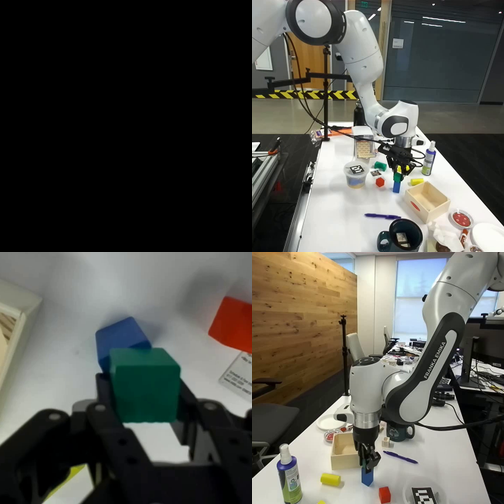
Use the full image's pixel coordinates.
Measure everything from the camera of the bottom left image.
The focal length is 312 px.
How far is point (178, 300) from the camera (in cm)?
21.6
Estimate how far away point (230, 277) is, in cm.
20.9
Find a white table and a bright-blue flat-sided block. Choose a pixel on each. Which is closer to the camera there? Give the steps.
White table: pixel (63, 380), depth ~ 24.0 cm
Bright-blue flat-sided block: pixel (120, 335), depth ~ 19.3 cm
Compare the depths: 19.3 < 24.0
Closer to the camera: bright-blue flat-sided block
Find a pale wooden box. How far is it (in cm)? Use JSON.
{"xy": [3, 380], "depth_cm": 17.1}
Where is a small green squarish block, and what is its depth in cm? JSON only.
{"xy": [146, 386], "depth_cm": 14.2}
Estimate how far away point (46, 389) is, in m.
0.24
